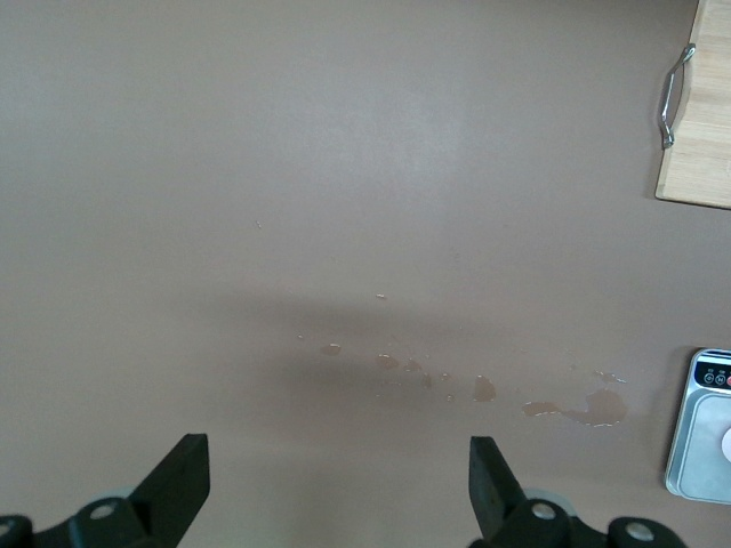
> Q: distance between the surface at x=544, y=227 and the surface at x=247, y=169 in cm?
37.8
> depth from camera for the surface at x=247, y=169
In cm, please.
55.0
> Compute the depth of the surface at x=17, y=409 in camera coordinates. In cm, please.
60.2
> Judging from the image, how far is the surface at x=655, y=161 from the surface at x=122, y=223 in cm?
67.1
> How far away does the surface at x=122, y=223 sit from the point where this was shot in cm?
56.3
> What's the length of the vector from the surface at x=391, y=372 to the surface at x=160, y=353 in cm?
30.8
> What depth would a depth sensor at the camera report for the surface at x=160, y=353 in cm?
58.7
